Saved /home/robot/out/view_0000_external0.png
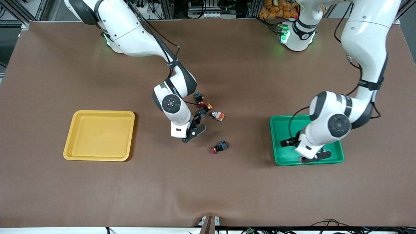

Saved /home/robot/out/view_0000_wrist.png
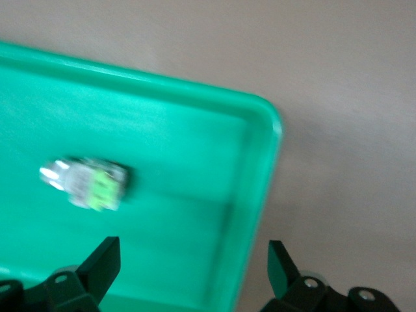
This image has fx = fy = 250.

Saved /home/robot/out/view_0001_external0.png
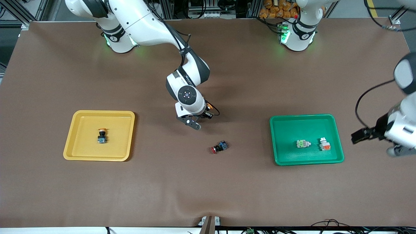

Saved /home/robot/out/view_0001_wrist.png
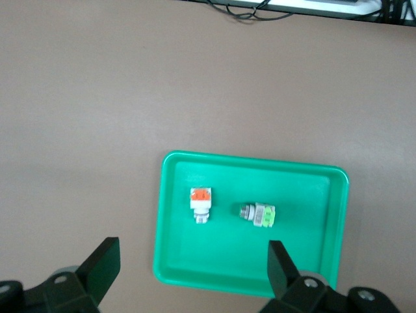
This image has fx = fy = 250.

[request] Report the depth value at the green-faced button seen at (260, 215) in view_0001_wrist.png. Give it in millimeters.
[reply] 450 mm
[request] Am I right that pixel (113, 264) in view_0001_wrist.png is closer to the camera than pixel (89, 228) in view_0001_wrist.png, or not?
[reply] yep
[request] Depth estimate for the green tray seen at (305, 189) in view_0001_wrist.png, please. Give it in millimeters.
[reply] 474 mm
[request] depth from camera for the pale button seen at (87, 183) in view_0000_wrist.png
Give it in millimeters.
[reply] 207 mm
